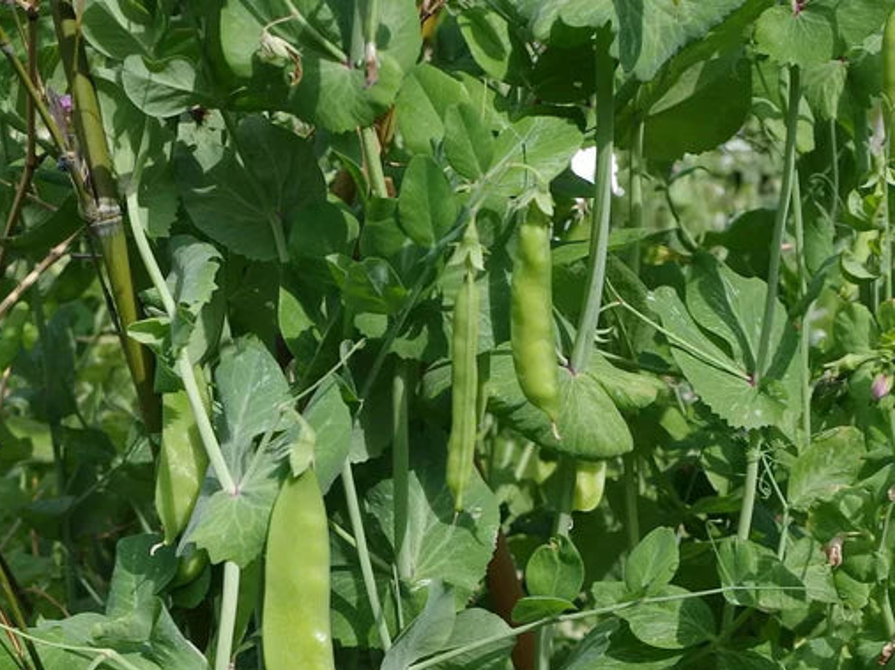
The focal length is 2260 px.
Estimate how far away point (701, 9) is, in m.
0.644
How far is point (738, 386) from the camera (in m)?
0.735
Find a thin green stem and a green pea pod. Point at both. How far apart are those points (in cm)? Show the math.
Thin green stem: at (600, 198), depth: about 66.2 cm
Green pea pod: at (301, 617), depth: about 65.2 cm
Gap across the image: about 15.0 cm
Depth gap = 66.2 - 65.2 = 1.0 cm
Total distance = sqrt(gap across the image^2 + depth gap^2) = sqrt(15.0^2 + 1.0^2) = 15.0 cm
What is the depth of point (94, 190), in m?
0.686
